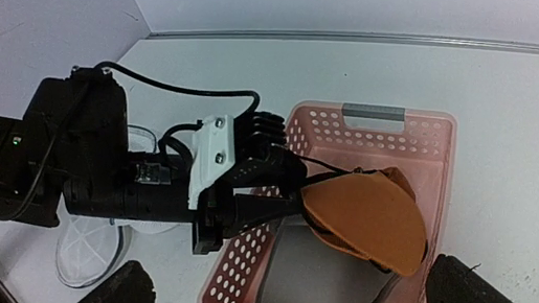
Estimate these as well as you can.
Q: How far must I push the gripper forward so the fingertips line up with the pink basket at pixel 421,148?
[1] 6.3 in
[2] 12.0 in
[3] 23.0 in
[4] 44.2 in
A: 2
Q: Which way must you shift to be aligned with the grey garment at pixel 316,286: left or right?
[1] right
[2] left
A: 1
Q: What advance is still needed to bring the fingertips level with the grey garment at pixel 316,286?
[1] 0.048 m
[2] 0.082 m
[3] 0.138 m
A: 3
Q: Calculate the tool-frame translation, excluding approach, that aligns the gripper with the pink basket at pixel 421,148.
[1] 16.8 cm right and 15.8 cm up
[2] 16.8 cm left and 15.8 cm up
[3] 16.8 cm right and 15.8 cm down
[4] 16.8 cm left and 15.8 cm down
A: 3
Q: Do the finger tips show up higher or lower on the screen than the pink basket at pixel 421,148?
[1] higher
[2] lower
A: 2
